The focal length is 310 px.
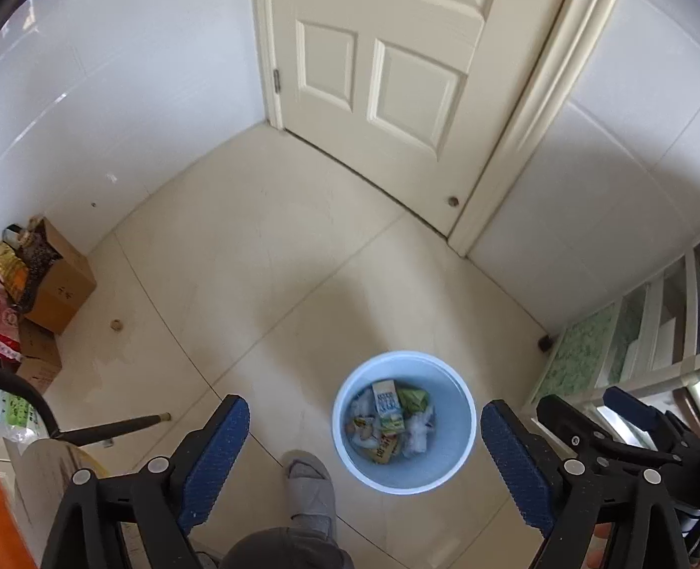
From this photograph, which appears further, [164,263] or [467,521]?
[164,263]

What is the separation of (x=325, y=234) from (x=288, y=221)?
0.387 feet

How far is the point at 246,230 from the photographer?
2.831 feet

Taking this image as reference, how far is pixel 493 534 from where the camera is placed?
54.9 cm

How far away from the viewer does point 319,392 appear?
0.704 metres

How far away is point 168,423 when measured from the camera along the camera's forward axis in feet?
2.099

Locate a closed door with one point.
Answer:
[387, 66]

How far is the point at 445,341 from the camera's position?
765 mm

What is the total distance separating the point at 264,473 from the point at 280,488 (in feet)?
0.172

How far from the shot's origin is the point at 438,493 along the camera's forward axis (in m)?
0.606

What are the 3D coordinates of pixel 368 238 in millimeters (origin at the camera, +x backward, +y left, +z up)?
(-869, -52, 129)

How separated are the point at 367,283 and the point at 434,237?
0.833ft

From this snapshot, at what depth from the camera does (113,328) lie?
72.4 centimetres

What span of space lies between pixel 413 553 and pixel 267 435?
48.0 cm

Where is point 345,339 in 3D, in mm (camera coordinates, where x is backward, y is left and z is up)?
(-756, 13, -136)

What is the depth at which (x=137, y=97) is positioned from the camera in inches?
20.21

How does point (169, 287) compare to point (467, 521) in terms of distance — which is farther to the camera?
point (169, 287)

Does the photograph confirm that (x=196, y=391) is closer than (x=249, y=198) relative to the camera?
Yes

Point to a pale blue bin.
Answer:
(445, 466)

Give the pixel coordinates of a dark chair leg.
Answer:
[113,428]

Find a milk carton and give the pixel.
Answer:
(387, 406)
